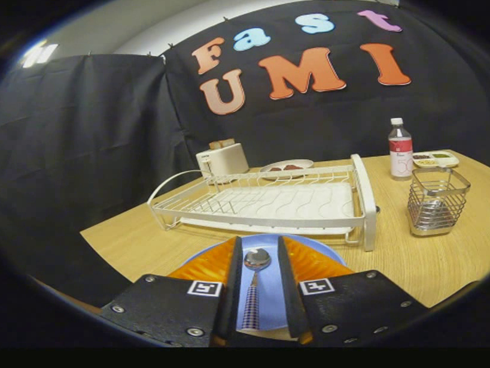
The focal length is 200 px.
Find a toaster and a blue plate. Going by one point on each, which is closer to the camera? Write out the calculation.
Toaster: pixel (222, 159), depth ~ 68.0 cm
Blue plate: pixel (271, 296), depth ~ 17.0 cm
Depths: 17.0 < 68.0
Closer: blue plate
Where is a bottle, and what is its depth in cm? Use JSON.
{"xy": [399, 157], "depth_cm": 37.2}
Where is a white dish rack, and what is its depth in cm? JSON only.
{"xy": [270, 203], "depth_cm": 44.7}
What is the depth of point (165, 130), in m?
1.089
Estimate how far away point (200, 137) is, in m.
1.141
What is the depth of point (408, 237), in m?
0.198
